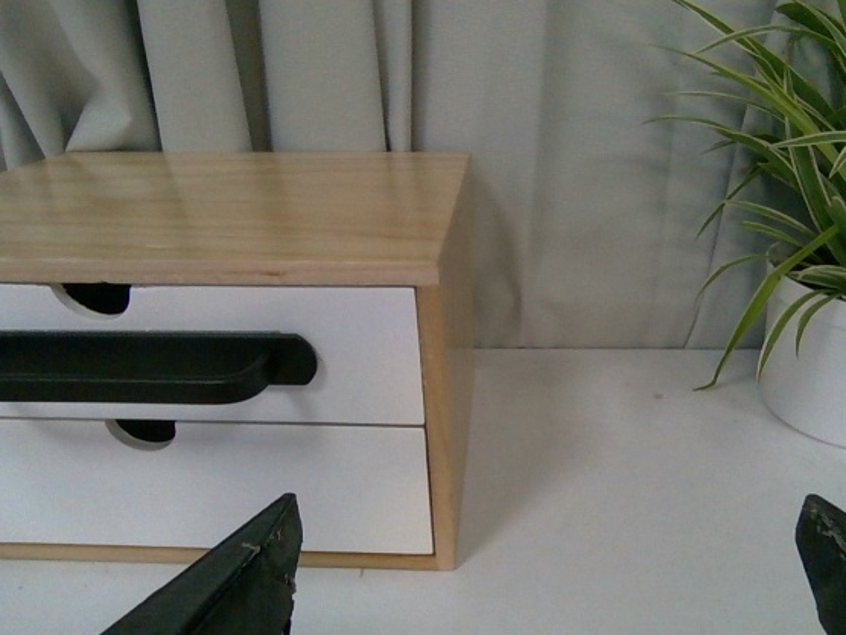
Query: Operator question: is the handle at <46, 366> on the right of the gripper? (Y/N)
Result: N
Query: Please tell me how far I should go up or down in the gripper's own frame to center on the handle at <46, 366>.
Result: 7.1 centimeters down
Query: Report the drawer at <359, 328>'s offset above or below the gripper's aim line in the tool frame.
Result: 5.9 centimeters down
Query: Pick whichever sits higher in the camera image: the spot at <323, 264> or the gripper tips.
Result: the spot at <323, 264>
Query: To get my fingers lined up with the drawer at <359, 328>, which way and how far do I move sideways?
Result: 7.0 centimeters to the left
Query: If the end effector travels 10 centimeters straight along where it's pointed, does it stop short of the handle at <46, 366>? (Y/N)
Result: Y
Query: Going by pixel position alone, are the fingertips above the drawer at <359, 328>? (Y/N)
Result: N
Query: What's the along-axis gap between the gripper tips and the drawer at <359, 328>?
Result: 19.0 centimeters
